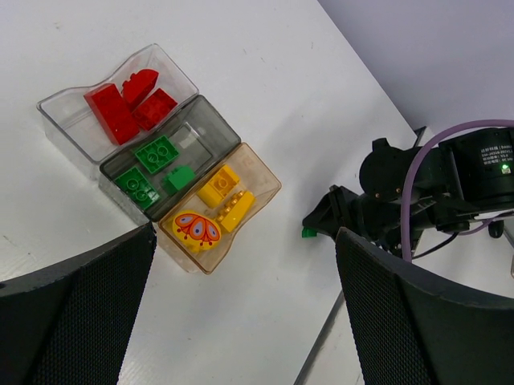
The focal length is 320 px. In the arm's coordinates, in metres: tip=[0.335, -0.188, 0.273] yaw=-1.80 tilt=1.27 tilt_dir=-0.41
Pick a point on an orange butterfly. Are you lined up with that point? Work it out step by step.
Orange butterfly: at (202, 233)
Going straight down, the gripper lands at: (138, 273)
Error right in the image ≈ 0.063 m
Error up in the image ≈ 0.050 m
Image right, in the arm's axes = (cos(yaw), sin(yaw)) = (cos(-1.80), sin(-1.80)) = (-0.227, -0.974)
Image up, in the arm's axes = (-sin(yaw), cos(yaw)) = (0.974, -0.227)
Move = error right * image right + error up * image up = 0.063 * (-0.227, -0.974) + 0.050 * (0.974, -0.227) = (0.034, -0.073) m
Goal = tip + move = (0.335, -0.188) + (0.034, -0.073) = (0.369, -0.261) m
Distance to move = sqrt(0.034^2 + (-0.073)^2) = 0.081 m
Lined up (within 0.02 m)? 0.081 >= 0.02, so no
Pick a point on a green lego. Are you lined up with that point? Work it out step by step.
Green lego: at (159, 152)
Going straight down, the gripper lands at: (138, 273)
Error right in the image ≈ 0.003 m
Error up in the image ≈ 0.150 m
Image right, in the arm's axes = (cos(yaw), sin(yaw)) = (cos(-1.80), sin(-1.80)) = (-0.227, -0.974)
Image up, in the arm's axes = (-sin(yaw), cos(yaw)) = (0.974, -0.227)
Move = error right * image right + error up * image up = 0.003 * (-0.227, -0.974) + 0.150 * (0.974, -0.227) = (0.145, -0.037) m
Goal = tip + move = (0.335, -0.188) + (0.145, -0.037) = (0.480, -0.225) m
Distance to move = sqrt(0.145^2 + (-0.037)^2) = 0.150 m
Lined up (within 0.02 m)? 0.150 >= 0.02, so no
